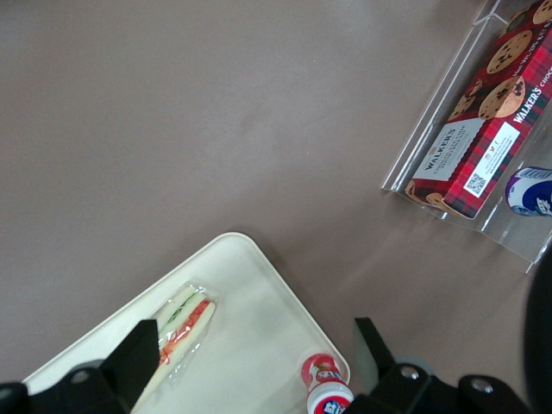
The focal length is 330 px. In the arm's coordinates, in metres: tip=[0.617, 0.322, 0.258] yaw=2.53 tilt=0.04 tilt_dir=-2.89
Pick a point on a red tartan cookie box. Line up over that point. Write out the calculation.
Red tartan cookie box: pixel (495, 114)
Where the gripper would land: (267, 230)
Offset right in the image ≈ 0.217 m
Offset up in the image ≈ 0.121 m
Image right, in the arm's axes = (cos(yaw), sin(yaw)) = (cos(2.53), sin(2.53)) = (-0.819, 0.574)
Image up, in the arm's axes = (-sin(yaw), cos(yaw)) = (-0.574, -0.819)
Move = offset right × image right + offset up × image up = 0.217 × (-0.819, 0.574) + 0.121 × (-0.574, -0.819) = (-0.247, 0.025) m
Target = tip + move = (0.617, 0.322) + (-0.247, 0.025) = (0.370, 0.347) m
Length of the move = √((-0.247)² + 0.025²) = 0.248 m
Lined up already (within 0.02 m)? 0.248 ≥ 0.02, so no
